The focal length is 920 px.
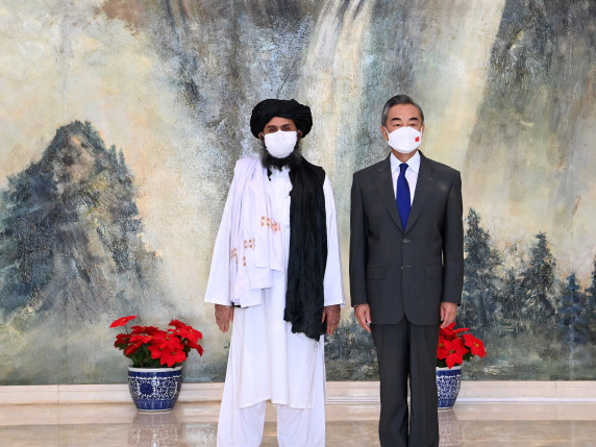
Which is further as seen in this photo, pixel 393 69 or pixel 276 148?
pixel 393 69

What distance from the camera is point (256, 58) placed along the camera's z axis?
696 cm

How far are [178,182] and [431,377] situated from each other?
3355 millimetres

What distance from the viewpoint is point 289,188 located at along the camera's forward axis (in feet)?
14.6

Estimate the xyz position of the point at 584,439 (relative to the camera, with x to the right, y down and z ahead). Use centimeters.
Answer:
(170, 128, 542)

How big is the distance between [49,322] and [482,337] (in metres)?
3.25

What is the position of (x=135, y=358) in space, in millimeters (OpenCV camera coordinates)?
(-1134, 949, 6478)

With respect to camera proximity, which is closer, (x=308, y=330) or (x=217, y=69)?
(x=308, y=330)

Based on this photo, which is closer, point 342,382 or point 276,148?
point 276,148

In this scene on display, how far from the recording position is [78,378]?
693cm

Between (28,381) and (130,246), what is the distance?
4.12 feet

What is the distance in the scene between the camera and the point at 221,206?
7019 millimetres

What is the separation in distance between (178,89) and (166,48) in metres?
0.32

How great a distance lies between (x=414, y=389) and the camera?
415cm

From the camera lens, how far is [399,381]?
4.18 m

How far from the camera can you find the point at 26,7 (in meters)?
6.98

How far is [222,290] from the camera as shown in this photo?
4.37 meters

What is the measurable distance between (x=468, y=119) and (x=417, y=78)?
495mm

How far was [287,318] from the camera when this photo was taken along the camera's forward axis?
14.0ft

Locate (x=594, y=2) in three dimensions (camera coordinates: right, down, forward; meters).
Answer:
(2.24, -1.67, 6.90)

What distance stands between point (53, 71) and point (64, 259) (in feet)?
4.65
